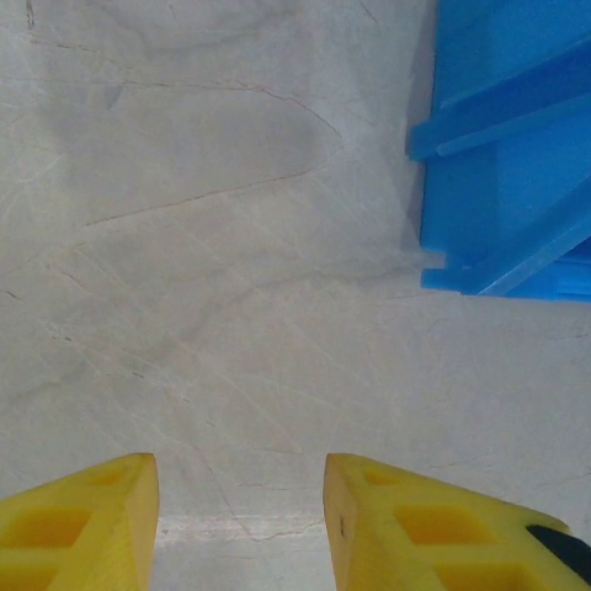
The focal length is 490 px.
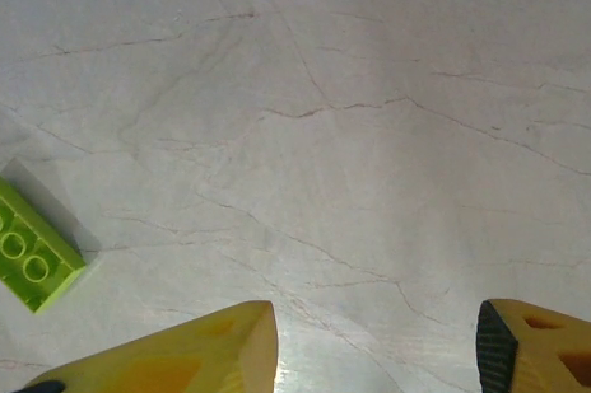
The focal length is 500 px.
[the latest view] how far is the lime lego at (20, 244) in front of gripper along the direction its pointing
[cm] 12.8 cm
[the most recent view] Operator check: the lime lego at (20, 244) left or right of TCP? left
